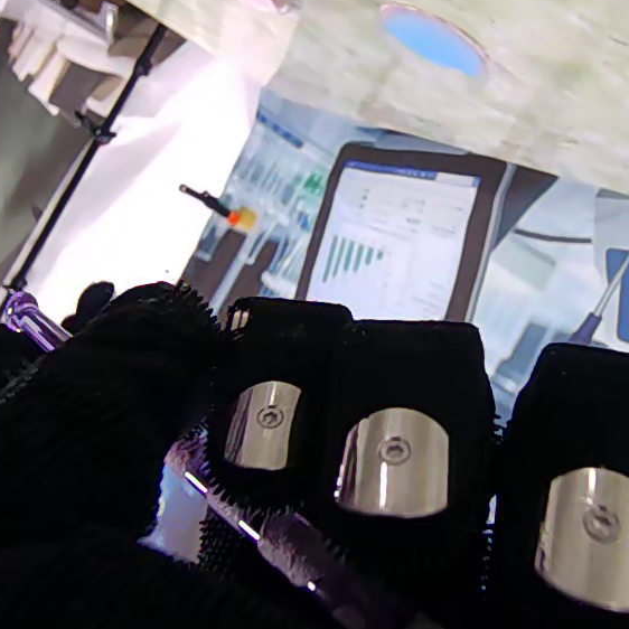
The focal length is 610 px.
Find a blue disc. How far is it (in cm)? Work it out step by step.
Position in the image: (431, 38)
Opposite edges: (379, 12), (487, 66)
Size in pixels = √((487 − 379)² + (66 − 12)²) = 121 px
True size ≈ 8.8 cm
Distance = focal length × true size ÷ size in pixels = 610 × 8.8 ÷ 121 = 44.4 cm
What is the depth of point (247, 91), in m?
1.20
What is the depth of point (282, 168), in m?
1.12
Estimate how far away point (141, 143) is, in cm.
139.0
